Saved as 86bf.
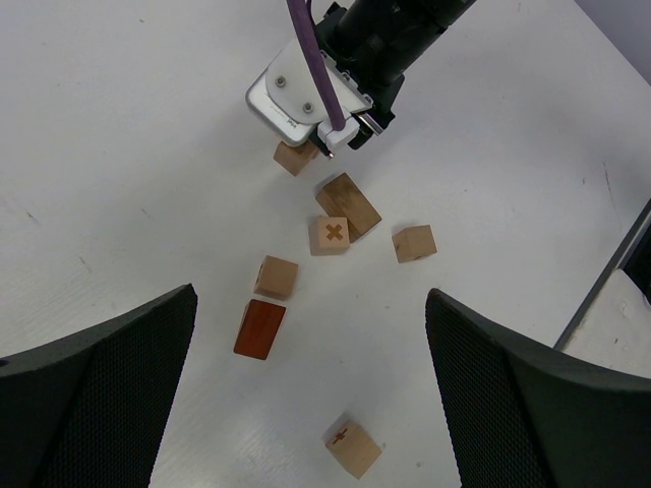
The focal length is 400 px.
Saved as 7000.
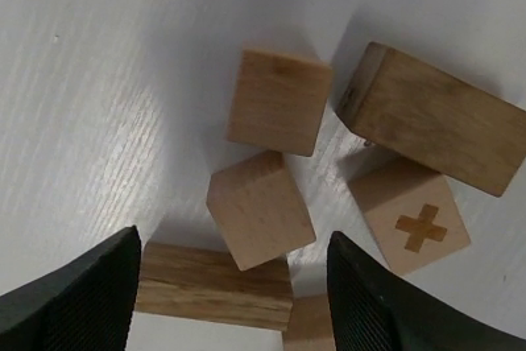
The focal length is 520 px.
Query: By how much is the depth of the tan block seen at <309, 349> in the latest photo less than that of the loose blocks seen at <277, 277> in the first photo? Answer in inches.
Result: 5.7
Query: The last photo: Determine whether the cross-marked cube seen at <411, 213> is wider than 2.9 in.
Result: Nope
